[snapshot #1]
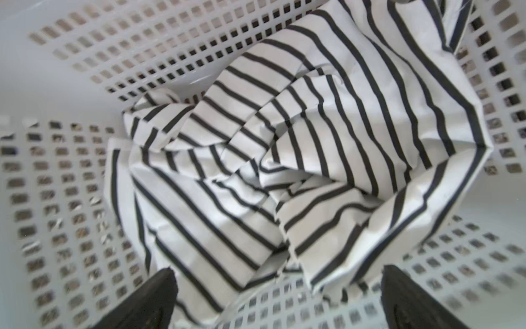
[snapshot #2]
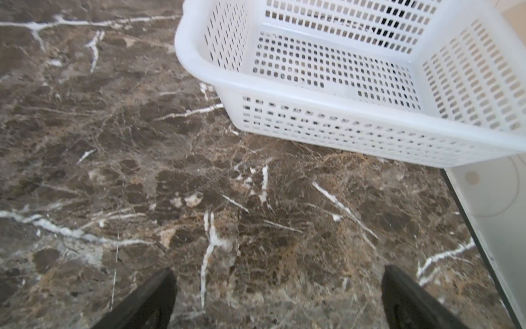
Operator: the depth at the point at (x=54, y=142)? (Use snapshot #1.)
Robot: About 6.6 in.
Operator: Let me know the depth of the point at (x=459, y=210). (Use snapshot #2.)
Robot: About 9.7 in.
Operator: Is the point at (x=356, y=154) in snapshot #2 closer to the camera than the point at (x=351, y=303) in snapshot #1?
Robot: Nope.
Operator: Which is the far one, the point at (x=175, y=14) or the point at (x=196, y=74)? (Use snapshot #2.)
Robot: The point at (x=175, y=14).
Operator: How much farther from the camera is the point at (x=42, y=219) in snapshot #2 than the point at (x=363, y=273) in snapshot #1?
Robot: 2.1 in.
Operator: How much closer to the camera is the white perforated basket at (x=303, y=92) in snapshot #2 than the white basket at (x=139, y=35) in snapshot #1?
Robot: 1.0 in.
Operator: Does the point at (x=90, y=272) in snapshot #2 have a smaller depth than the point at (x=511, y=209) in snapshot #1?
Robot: Nope.
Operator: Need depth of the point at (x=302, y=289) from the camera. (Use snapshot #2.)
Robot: About 7.4 in.
